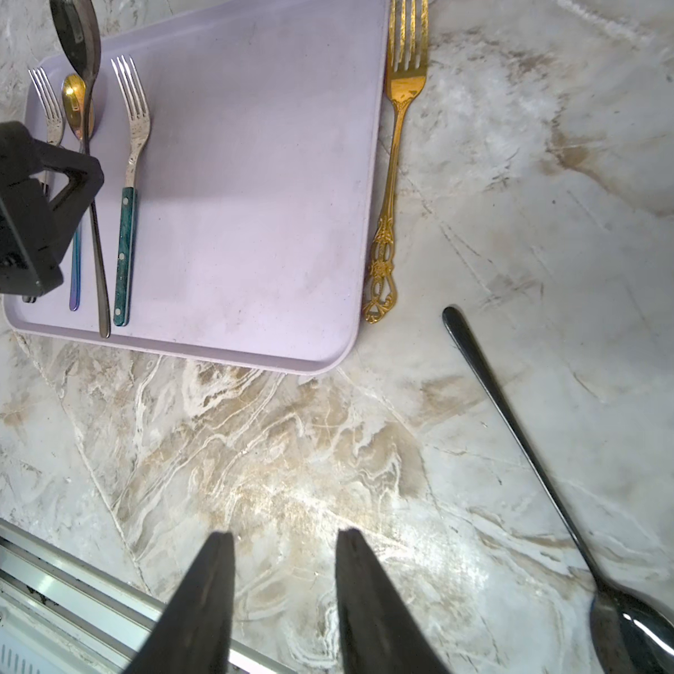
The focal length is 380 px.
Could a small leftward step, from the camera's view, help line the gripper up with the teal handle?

yes

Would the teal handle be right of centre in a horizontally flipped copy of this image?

yes

